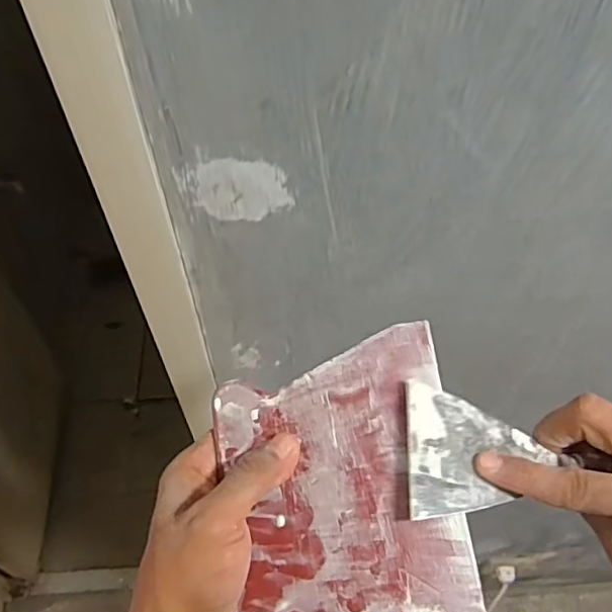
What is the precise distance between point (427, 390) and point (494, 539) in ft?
3.03

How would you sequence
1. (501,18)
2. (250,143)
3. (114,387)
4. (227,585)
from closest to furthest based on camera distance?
(227,585) < (501,18) < (250,143) < (114,387)

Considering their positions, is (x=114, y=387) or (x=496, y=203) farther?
(x=114, y=387)

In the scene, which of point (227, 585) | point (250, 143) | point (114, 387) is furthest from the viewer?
point (114, 387)

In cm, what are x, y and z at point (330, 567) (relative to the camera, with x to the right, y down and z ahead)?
(1.2, 13.1, 27.6)

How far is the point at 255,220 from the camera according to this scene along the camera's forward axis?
0.40 m

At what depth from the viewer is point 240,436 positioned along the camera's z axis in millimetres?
314

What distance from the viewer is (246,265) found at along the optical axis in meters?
0.43

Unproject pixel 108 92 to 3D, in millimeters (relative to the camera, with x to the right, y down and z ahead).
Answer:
(-101, -103, 329)

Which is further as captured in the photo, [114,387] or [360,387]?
[114,387]

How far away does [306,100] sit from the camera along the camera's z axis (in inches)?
13.31

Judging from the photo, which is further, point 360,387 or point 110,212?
point 110,212

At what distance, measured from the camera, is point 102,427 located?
5.522 ft

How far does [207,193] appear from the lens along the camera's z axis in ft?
1.26

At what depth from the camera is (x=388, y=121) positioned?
349mm

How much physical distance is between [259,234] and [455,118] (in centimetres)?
13.8

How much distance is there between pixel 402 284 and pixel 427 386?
14.9 cm

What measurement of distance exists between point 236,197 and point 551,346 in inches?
11.68

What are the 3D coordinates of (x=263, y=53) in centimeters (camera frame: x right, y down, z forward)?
(-2.1, -11.7, 31.9)

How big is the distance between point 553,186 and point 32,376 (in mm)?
1453

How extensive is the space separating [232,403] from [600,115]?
25.1 cm

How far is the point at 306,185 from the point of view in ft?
1.25

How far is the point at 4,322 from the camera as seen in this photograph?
1.44m
